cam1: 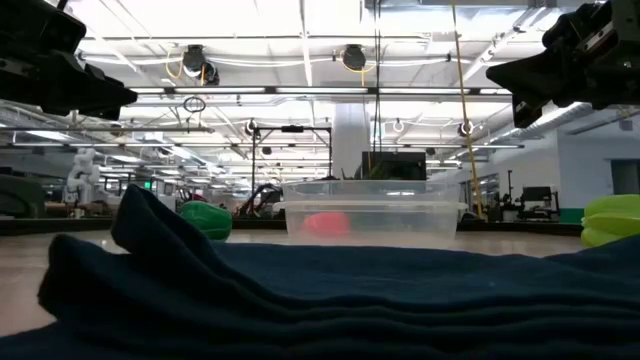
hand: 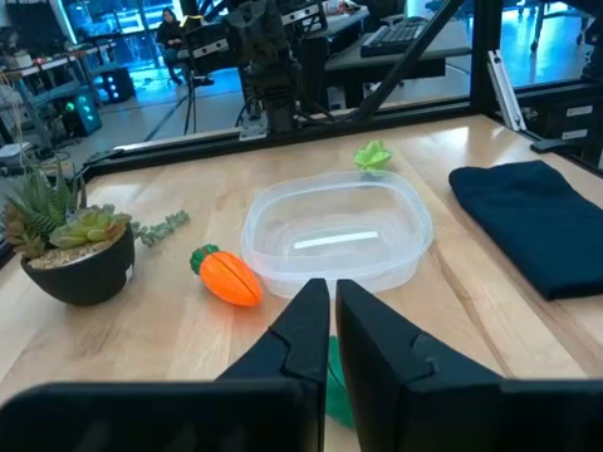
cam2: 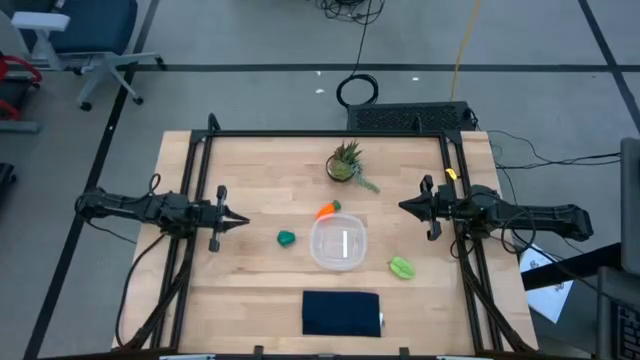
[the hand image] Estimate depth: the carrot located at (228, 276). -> Roughly 35.2 cm.
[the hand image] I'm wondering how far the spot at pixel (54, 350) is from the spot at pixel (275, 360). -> It's about 36.2 cm.
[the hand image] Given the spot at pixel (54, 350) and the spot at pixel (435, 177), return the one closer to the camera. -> That's the spot at pixel (54, 350).
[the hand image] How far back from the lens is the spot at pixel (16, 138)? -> Maybe 387.1 cm.
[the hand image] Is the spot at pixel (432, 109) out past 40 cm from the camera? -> yes
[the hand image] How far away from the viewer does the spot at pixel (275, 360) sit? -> The camera is 6.4 cm from the spot at pixel (275, 360).
